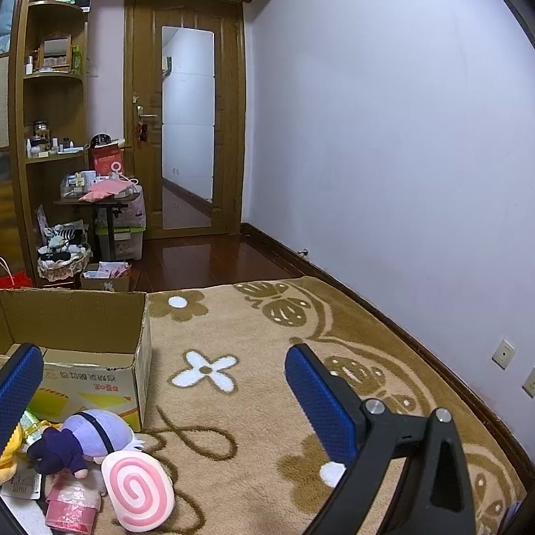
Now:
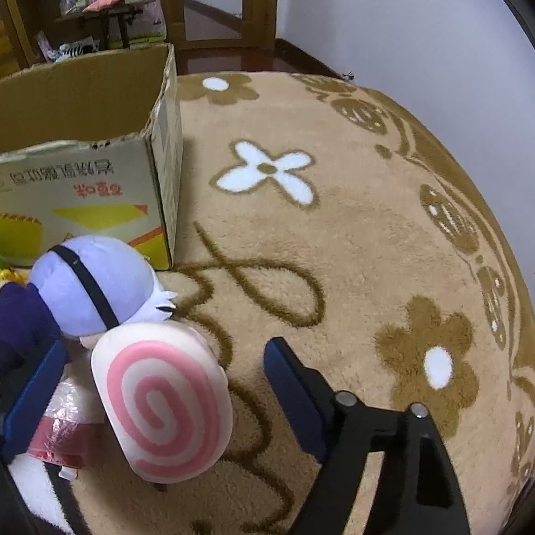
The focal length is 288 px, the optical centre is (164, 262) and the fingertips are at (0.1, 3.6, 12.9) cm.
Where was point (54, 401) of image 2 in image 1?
[70, 494]
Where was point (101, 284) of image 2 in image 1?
[107, 432]
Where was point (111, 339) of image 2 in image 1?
[112, 457]
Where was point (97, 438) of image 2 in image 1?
[96, 516]
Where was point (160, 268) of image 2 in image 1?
[135, 431]
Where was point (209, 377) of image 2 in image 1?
[162, 477]
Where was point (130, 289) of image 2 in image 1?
[121, 436]
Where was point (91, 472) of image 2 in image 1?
out of view
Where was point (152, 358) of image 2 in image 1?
[133, 465]
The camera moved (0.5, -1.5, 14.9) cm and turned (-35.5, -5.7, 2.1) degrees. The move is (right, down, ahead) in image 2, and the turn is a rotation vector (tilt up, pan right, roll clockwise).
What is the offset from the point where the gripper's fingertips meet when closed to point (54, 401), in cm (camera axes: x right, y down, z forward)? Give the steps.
Match in image 1: (70, 494)
Lens distortion: too large to triangulate
Estimated depth ≈ 14.4 cm
Right of the camera ≈ -6.4 cm
Down from the camera ≈ 8.0 cm
Offset = (right, down, depth) − fingertips = (-6.4, 8.0, 14.4) − (0.1, 3.6, 12.9) = (-6.5, 4.4, 1.5) cm
Would closing now pinch that exact spot? no
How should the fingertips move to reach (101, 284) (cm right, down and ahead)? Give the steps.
Match in image 1: (107, 432)
Lens distortion: too large to triangulate
Estimated depth ≈ 13.1 cm
Right of the camera = (x − centre x) × depth ÷ focal length = (101 − 164) × 13.1 ÷ 288 = -2.9 cm
Down from the camera = (y − centre y) × depth ÷ focal length = (284 − 262) × 13.1 ÷ 288 = 1.0 cm
Offset = (right, down, depth) − fingertips = (-2.9, 1.0, 13.1) − (0.1, 3.6, 12.9) = (-3.0, -2.6, 0.2) cm
Would closing now pinch that exact spot? no
